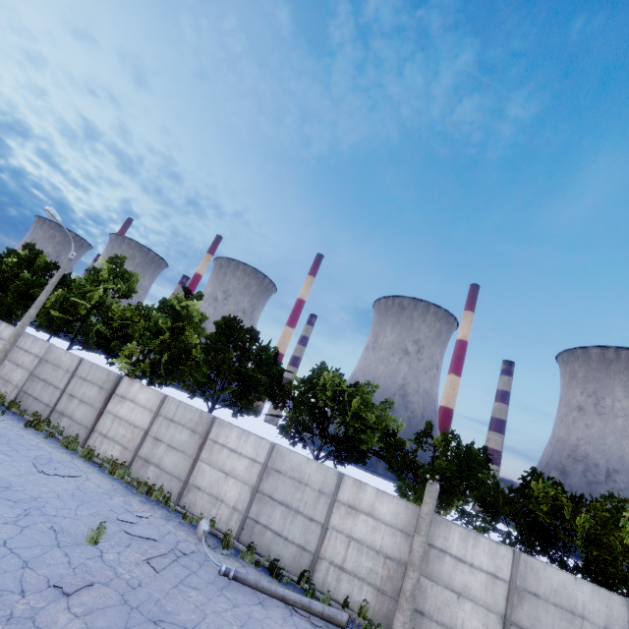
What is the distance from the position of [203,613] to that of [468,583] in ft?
26.0

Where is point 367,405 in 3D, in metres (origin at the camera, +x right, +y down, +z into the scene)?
(2.93, 5.07, 17.53)

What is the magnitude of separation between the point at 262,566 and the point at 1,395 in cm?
1750

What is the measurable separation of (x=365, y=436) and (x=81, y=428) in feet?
47.4

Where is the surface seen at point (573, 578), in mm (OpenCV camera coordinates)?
(7700, 7847, 9352)

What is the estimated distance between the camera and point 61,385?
16891 millimetres

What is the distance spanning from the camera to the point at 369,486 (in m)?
11.6

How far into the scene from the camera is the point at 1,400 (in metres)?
16.7

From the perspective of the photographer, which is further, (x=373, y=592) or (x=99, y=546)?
(x=373, y=592)

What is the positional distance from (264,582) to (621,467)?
82713 mm

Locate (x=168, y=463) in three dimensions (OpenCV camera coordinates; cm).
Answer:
(-641, 654, 1380)

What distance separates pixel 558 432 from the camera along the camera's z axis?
73.7m

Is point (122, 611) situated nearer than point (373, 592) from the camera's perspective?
Yes

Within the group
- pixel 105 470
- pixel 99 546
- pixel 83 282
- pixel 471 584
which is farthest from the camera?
pixel 83 282

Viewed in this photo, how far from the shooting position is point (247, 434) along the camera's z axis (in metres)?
13.4

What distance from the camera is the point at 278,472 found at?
12562 millimetres

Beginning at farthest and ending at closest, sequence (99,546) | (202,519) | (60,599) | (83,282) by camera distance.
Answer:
1. (83,282)
2. (202,519)
3. (99,546)
4. (60,599)

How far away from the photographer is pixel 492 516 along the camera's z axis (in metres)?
13.8

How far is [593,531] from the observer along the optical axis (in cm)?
1163

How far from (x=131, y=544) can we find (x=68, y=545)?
1.66 m

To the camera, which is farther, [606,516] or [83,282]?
[83,282]

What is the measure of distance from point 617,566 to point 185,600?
13851mm

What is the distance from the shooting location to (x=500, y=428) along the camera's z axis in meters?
78.6
